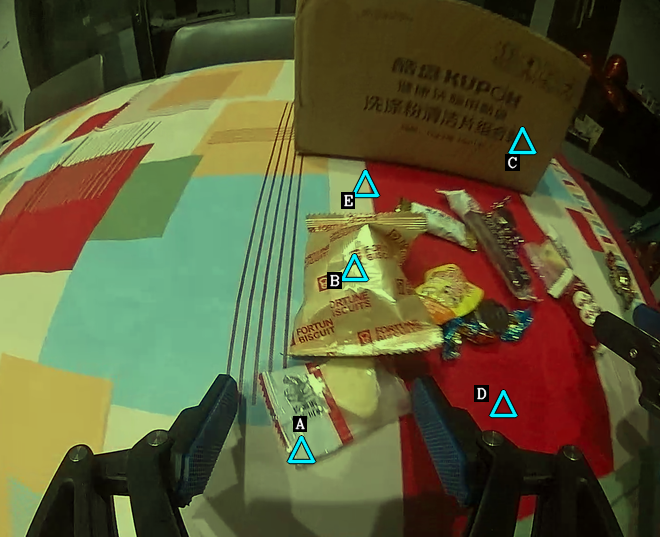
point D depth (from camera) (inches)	4.8
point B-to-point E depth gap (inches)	3.7
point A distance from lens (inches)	4.1
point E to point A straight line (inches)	7.3
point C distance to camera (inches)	7.8
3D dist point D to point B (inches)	4.1
